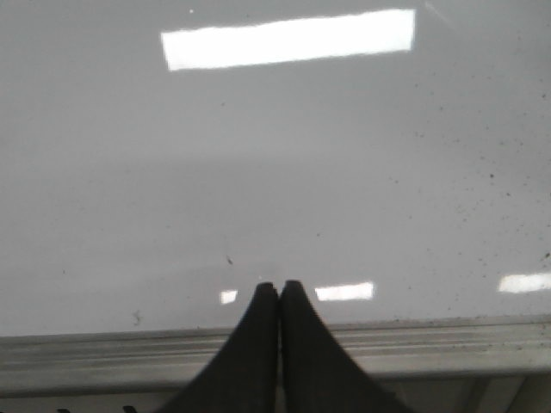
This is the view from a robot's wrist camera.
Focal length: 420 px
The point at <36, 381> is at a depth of 16.8 centimeters.
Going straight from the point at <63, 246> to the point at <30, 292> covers 2.1 centimeters.
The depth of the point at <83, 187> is 16.5 centimeters.
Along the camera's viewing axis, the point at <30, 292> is 16.2 centimeters out.
